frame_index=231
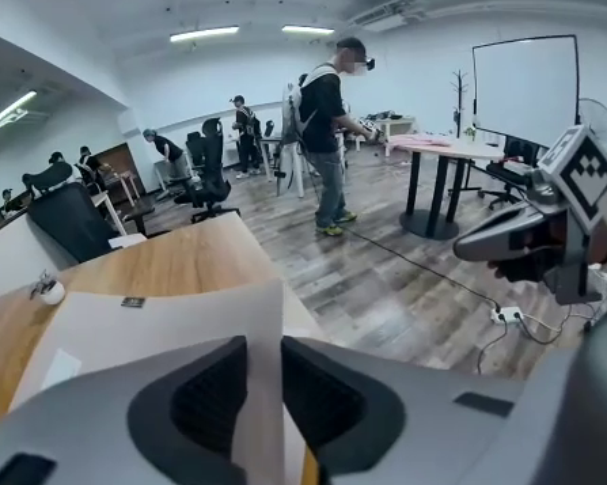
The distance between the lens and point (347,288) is 4 ft.
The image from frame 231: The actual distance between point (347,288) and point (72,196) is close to 6 ft.
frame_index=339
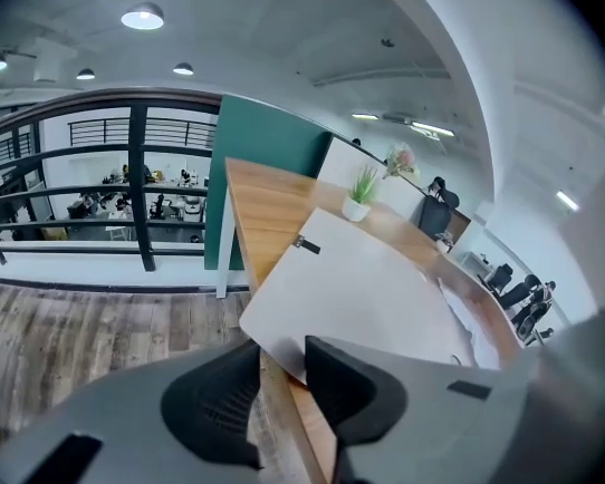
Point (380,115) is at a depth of 15 ft.
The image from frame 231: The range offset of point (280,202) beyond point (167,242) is 7 ft.
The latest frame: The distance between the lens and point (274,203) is 1 ft.
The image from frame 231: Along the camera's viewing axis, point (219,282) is 1 ft out.
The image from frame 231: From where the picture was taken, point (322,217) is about 6 ft away.
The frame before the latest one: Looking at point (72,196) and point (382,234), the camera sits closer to point (72,196).
